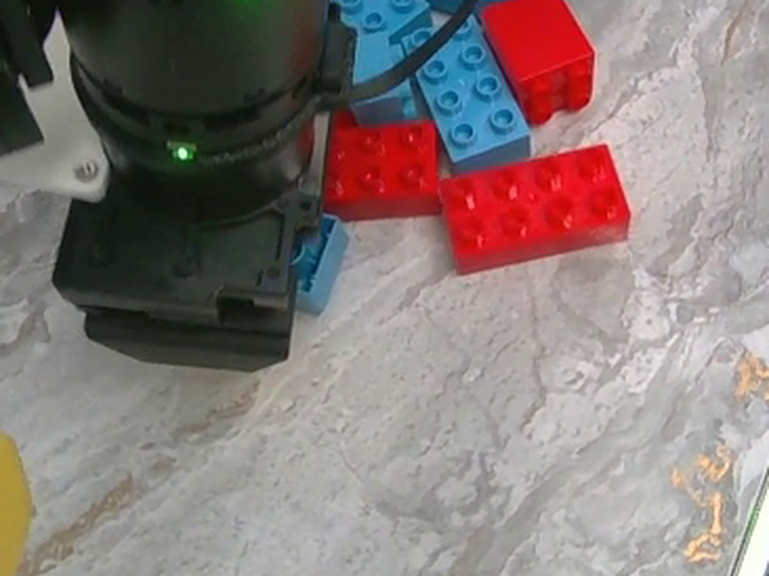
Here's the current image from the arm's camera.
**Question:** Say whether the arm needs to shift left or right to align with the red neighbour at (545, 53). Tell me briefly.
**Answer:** It's right for the red neighbour at (545, 53).

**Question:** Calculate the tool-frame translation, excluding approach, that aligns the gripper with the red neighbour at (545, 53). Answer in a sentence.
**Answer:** It's 0.051 metres right and 0.022 metres down in the gripper's frame.

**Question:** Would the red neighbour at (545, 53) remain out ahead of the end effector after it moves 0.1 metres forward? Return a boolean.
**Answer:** True

